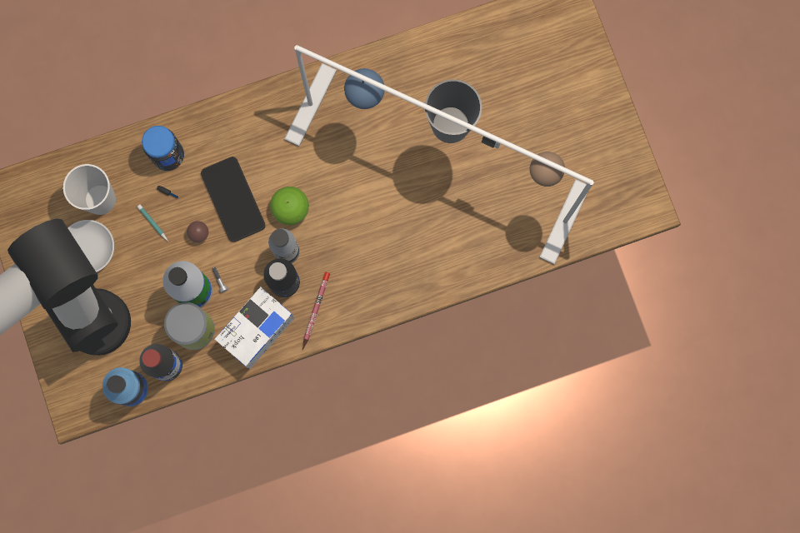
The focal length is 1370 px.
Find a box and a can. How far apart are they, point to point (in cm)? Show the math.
Box: pixel (255, 328), depth ≈ 240.8 cm
Can: pixel (189, 326), depth ≈ 236.9 cm
Gap in the image plane ≈ 11.0 cm
Depth gap = 240.8 - 236.9 = 3.9 cm
Distance = √(gap in the image plane² + depth gap²) = √(11.0² + 3.9²) = 11.7 cm
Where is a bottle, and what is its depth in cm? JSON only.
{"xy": [283, 245], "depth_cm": 235.1}
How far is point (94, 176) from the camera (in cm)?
246.2
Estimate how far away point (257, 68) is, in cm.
349.8
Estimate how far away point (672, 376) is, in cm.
338.2
